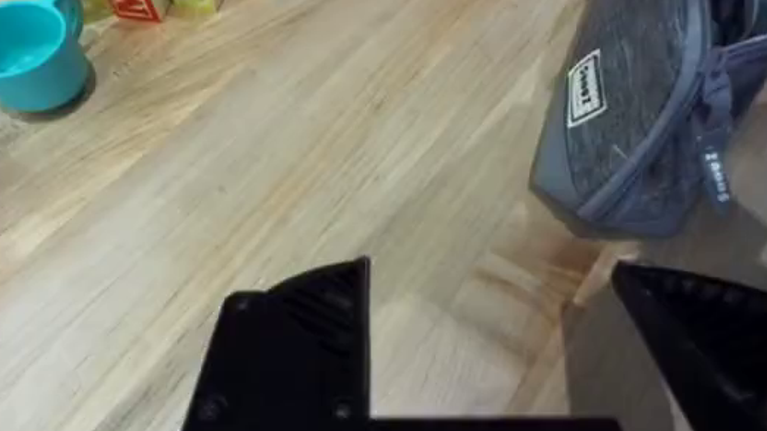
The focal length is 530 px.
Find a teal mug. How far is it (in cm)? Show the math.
Pixel: (16, 49)
Opposite edges: (5, 3), (57, 106)
Apparent span = sqrt((57 - 5)^2 + (106 - 3)^2) = 115 px
True span ≈ 6.0 cm
Depth = focal length * true span / apparent span = 530 * 6.0 / 115 = 27.7 cm
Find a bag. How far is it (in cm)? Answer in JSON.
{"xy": [694, 25], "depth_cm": 22.5}
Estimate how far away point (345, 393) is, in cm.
13.0
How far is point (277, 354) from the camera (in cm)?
14.0
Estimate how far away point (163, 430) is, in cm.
23.0
